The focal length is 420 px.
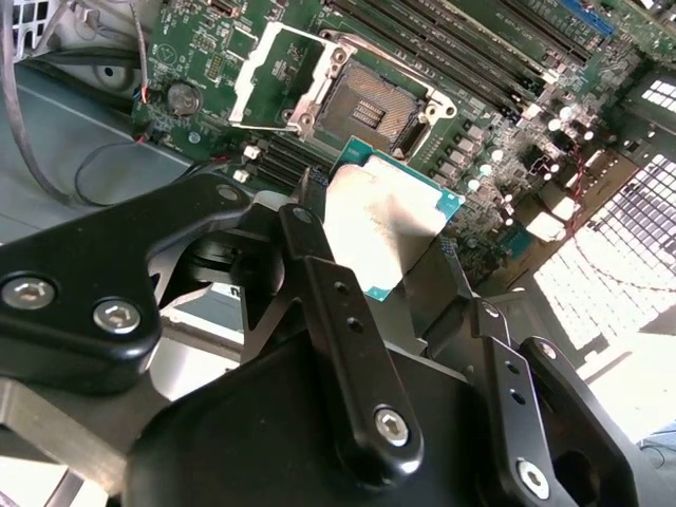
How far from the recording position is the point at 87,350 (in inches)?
2.26

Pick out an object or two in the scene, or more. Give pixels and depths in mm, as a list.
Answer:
- motherboard (202,41): 261 mm

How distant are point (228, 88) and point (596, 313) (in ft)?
0.897

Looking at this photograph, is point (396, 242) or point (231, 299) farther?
point (231, 299)

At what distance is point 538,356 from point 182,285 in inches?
3.74

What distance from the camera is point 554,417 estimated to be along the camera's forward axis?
10.2 cm

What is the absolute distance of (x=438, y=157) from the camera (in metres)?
0.301

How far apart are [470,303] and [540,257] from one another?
0.219m

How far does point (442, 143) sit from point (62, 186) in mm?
237

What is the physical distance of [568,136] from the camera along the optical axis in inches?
11.32

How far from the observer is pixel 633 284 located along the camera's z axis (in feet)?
0.781

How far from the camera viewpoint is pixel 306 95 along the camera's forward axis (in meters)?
0.268

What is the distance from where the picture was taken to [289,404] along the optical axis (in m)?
0.067

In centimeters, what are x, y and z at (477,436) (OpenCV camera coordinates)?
(2.7, 3.5, 7.9)

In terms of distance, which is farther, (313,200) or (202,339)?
(202,339)

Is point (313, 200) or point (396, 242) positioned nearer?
point (313, 200)

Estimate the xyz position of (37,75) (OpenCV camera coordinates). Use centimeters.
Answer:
(-20.7, -12.1, 28.5)

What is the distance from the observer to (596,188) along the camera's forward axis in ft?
0.947
